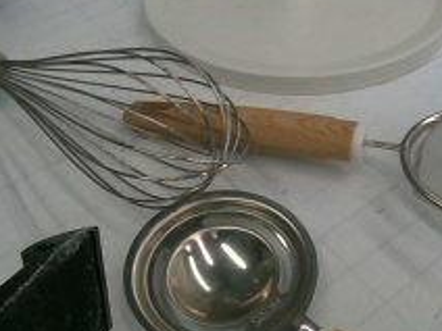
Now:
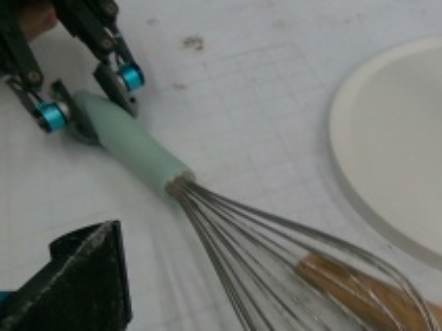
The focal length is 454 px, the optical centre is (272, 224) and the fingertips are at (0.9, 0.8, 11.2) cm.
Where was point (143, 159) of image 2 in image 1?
out of view
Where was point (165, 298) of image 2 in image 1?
out of view
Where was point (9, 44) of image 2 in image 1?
out of view
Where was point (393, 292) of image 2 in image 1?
[209, 106]
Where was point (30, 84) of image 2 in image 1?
out of view
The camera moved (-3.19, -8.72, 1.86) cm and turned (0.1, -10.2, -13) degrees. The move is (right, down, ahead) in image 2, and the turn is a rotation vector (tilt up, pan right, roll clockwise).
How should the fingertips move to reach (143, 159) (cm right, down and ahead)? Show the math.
Match in image 1: out of view, so can't triangulate
Depth: about 25.3 cm
Right of the camera = (x - centre x) * depth / focal length = (143 - 272) * 25.3 / 454 = -7.2 cm
Down from the camera = (y - centre y) * depth / focal length = (159 - 224) * 25.3 / 454 = -3.6 cm
From the fingertips = (right, down, depth) - fingertips = (-7.2, -3.6, 25.3) - (0.9, 0.8, 11.2) = (-8.1, -4.4, 14.1) cm
Is that point where the fingertips would close? no
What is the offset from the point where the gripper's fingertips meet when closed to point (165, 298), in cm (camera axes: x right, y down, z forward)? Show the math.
Match in image 1: out of view, so can't triangulate
Depth: about 22.1 cm
Right of the camera = (x - centre x) * depth / focal length = (165 - 272) * 22.1 / 454 = -5.2 cm
Down from the camera = (y - centre y) * depth / focal length = (298 - 224) * 22.1 / 454 = 3.6 cm
From the fingertips = (right, down, depth) - fingertips = (-5.2, 3.6, 22.1) - (0.9, 0.8, 11.2) = (-6.1, 2.8, 10.9) cm
Is that point where the fingertips would close? no
